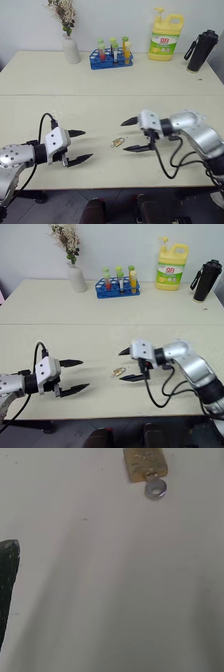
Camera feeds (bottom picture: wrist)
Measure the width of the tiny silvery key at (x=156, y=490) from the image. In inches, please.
0.5 inches or so.

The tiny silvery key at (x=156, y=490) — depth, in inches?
7.2 inches.

